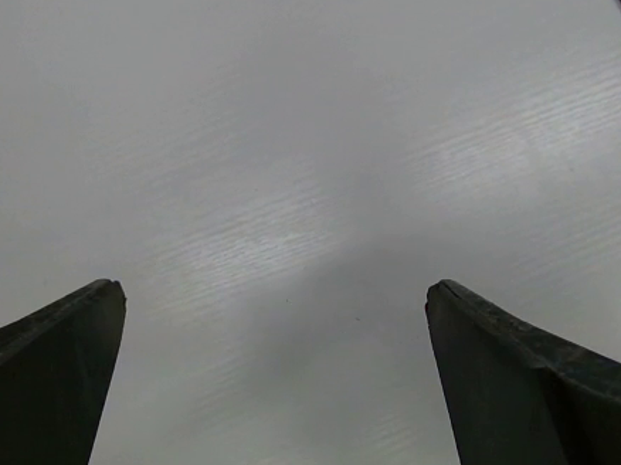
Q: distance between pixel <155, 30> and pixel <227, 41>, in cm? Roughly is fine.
Roughly 4 cm.
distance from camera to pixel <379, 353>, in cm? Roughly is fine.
Its depth is about 29 cm.
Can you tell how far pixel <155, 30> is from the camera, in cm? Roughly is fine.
Its depth is about 30 cm.
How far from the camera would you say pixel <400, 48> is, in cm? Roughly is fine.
Maybe 30 cm.
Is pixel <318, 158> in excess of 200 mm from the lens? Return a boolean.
True
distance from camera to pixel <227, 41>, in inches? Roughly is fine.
Around 12 in.
